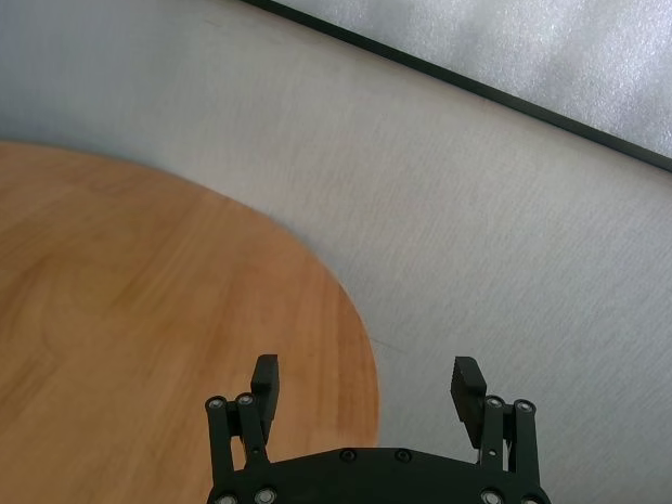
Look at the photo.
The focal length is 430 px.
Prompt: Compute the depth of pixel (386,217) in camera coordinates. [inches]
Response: 21.5 in.

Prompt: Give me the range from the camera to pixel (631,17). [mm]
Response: 386 mm.

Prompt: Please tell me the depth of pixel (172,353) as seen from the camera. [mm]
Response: 327 mm.

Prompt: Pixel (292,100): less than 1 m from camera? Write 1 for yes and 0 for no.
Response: 1

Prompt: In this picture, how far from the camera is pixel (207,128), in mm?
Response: 565 mm.

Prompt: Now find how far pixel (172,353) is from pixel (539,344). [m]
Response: 0.457 m.

